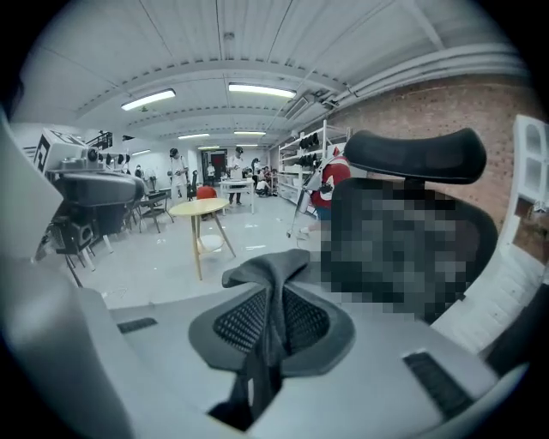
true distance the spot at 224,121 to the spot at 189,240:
4.2m
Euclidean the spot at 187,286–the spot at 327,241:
1.4m
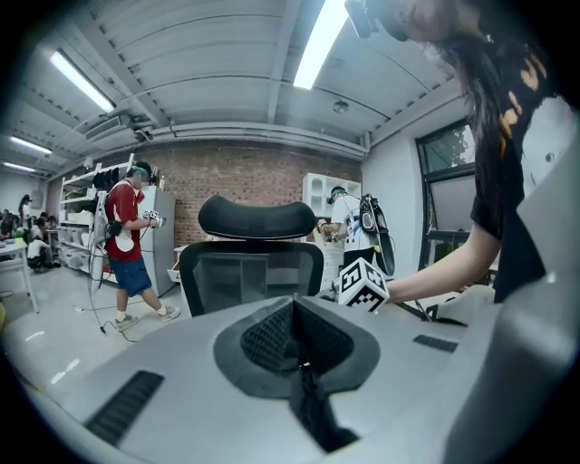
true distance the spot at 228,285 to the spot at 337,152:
2.8m
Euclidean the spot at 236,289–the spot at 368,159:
3.0m
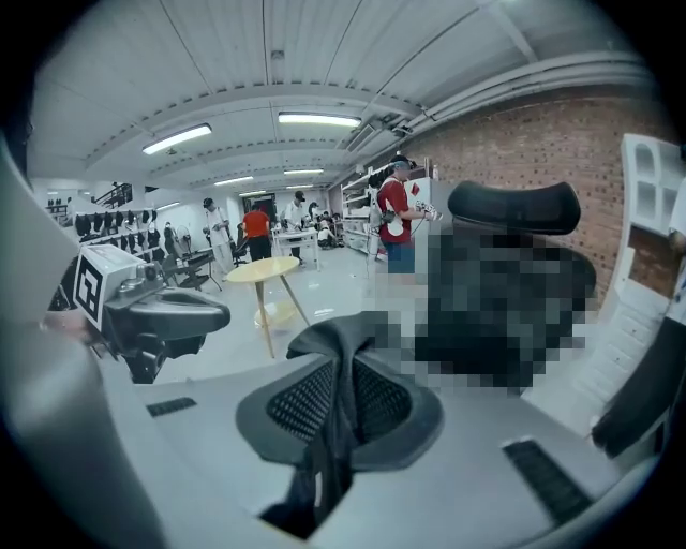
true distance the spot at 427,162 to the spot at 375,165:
1.8m
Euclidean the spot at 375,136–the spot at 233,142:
2.9m
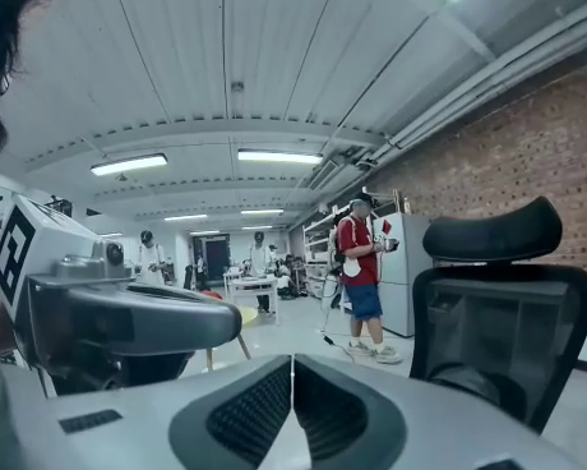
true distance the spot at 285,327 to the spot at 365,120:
3.3m
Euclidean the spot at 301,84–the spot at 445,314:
2.3m
